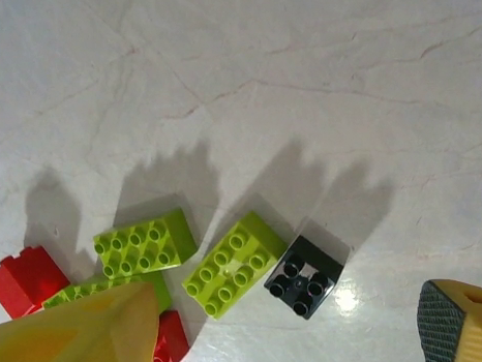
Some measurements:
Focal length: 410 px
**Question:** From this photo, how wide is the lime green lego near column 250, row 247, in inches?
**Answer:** 1.2 inches.

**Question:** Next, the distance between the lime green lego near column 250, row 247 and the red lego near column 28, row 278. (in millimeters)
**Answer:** 186 millimeters.

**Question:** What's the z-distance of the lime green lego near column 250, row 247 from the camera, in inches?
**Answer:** 9.1 inches.

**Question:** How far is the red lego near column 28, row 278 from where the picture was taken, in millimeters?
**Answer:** 297 millimeters.

